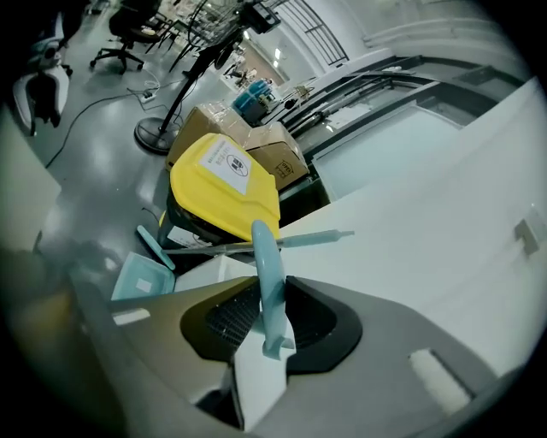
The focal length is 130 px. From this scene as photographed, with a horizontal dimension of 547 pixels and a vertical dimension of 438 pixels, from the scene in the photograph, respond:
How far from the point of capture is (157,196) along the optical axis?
607 millimetres

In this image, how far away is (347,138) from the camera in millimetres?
949

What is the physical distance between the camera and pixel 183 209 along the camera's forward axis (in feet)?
0.80

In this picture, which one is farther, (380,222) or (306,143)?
(306,143)

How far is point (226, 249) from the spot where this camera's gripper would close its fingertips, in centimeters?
19.7

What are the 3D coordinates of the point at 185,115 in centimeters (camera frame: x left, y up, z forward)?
(96.9, 110.2, 101.6)

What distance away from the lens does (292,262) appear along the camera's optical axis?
14.44 inches

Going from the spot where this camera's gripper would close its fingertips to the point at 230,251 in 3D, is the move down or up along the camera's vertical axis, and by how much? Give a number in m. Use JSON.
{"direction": "down", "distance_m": 0.025}

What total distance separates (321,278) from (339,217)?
0.543 ft

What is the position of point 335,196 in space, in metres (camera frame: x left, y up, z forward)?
(-0.404, 0.137, 0.804)

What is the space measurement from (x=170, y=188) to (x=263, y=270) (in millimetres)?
296

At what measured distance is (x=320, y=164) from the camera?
1.07m

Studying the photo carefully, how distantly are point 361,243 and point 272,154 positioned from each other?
0.61 m

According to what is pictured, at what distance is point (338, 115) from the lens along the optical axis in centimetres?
122.1

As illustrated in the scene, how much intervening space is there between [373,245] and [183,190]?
434 mm

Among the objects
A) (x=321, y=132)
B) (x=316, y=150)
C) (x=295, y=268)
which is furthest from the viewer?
(x=321, y=132)

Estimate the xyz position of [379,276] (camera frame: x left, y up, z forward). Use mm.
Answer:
(-219, -125, 209)

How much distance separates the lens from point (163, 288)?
46.1 centimetres

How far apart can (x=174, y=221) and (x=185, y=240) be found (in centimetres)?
10.1

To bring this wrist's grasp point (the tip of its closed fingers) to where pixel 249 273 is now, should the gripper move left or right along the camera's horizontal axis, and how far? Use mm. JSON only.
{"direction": "left", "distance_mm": 62}

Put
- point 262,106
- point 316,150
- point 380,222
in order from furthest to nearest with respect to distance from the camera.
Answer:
point 262,106 > point 316,150 > point 380,222

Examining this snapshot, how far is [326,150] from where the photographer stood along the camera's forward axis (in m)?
1.05

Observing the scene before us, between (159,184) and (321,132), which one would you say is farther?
(321,132)

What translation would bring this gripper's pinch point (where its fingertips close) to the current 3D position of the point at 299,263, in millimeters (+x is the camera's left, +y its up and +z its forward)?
(-77, -81, 243)

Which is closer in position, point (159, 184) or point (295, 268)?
point (295, 268)

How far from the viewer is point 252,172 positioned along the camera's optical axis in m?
0.44

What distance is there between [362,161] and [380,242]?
0.80 metres
